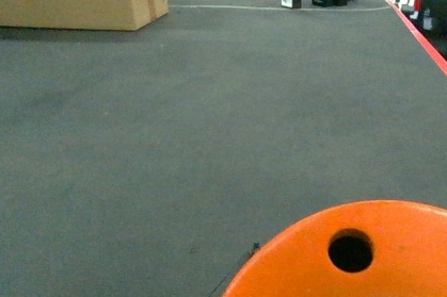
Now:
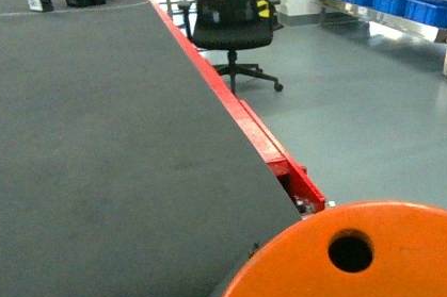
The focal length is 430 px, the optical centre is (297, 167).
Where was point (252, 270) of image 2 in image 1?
on the gripper
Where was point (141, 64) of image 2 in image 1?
[397, 78]
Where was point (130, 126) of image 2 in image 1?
[401, 155]
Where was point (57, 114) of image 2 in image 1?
[321, 125]
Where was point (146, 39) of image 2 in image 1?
[396, 50]
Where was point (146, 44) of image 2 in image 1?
[398, 55]
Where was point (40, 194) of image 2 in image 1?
hidden
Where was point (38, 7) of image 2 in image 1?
[289, 4]
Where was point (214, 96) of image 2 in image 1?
out of view
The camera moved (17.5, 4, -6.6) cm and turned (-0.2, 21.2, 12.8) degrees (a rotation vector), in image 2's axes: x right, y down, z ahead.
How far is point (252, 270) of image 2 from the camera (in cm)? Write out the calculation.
In image 1: it moves with the camera, so can't triangulate
Estimated depth ≈ 8.0 cm
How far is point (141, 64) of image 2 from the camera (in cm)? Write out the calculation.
In image 1: (397, 78)
Lens distortion: small
Without the rotation = (397, 78) rotated by (0.2, -21.2, -12.8) degrees = (215, 75)
Parallax in x = 215 - 141 = 74 px
Pixels from centre = 215 - 297 = -82 px
Depth = (focal length × move right - pixels from centre × move ahead) / parallax = (430 × 17.5 - (-82) × (-6.6)) / 74 = (7525 - 541.2) / 74 = 6983.8 / 74 = 94.4 cm
